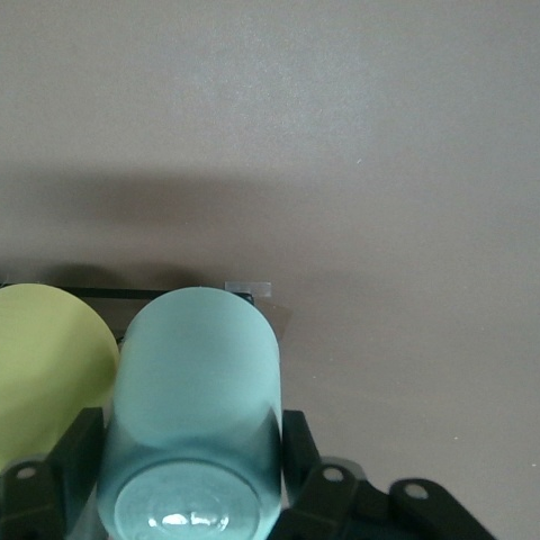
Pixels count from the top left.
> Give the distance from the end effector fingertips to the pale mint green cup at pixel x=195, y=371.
3.3 centimeters
